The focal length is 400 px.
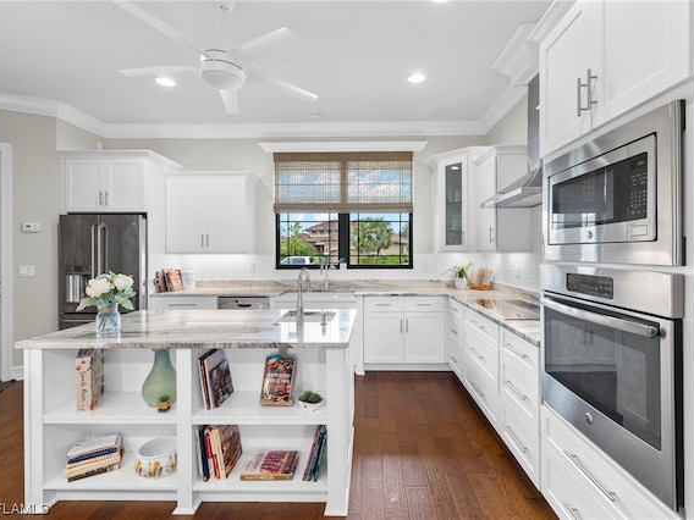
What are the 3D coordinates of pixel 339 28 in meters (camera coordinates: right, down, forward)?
(-0.05, -1.60, 2.79)

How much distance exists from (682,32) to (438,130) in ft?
12.9

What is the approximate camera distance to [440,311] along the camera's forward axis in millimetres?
4252

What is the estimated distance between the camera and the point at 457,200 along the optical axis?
428 cm

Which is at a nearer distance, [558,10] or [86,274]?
[558,10]

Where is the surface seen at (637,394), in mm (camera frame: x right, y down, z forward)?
(892, 415, 1211)

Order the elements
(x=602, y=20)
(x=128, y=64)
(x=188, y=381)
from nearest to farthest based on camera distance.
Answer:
(x=602, y=20), (x=188, y=381), (x=128, y=64)

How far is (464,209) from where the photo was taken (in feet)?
13.7

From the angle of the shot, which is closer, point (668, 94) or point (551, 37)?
point (668, 94)

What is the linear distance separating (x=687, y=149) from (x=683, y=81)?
0.17 metres

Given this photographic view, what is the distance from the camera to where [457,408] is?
10.9 ft

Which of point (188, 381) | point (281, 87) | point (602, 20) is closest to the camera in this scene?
point (602, 20)

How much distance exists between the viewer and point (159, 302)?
4425 mm

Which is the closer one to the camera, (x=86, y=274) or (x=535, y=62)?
(x=535, y=62)

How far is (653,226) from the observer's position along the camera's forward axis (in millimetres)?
1118

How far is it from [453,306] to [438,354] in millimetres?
607

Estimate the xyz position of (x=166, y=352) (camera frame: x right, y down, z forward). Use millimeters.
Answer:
(-965, 495, 2193)

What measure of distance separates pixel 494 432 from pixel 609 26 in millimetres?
2549

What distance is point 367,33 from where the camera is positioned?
285 cm

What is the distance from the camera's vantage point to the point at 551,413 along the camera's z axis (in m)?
1.78

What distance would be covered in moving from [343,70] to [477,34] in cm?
111

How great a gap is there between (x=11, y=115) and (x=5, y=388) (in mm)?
2680

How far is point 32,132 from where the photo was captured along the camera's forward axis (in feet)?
13.8
